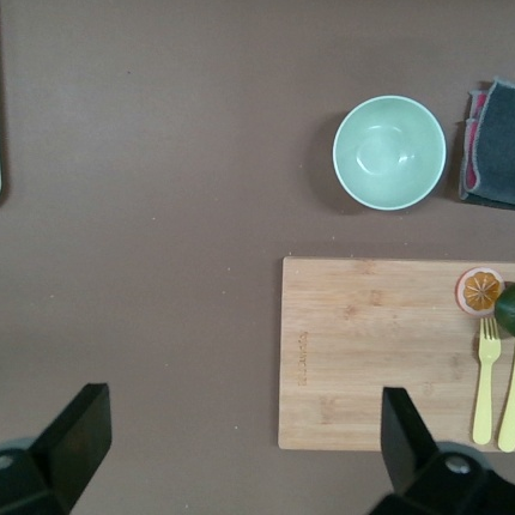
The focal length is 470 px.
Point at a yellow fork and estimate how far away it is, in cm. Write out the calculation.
Location: (489, 350)
Endpoints: (482, 444), (491, 317)
Span in the image = √((491 − 482)² + (444 − 317)²) = 127 px
Actual span ≈ 15.9 cm
Depth = focal length × actual span ÷ span in the image = 470 × 15.9 ÷ 127 = 58.8 cm
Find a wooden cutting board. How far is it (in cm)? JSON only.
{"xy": [367, 323], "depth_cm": 54.9}
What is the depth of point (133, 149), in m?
0.540
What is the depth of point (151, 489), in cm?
58.6
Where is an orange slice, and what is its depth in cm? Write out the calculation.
Location: (482, 284)
Endpoints: (468, 311), (489, 268)
Span in the image = √((489 − 468)² + (311 − 268)²) = 48 px
Actual span ≈ 5.6 cm
Depth = focal length × actual span ÷ span in the image = 470 × 5.6 ÷ 48 = 54.8 cm
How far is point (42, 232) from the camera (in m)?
0.550
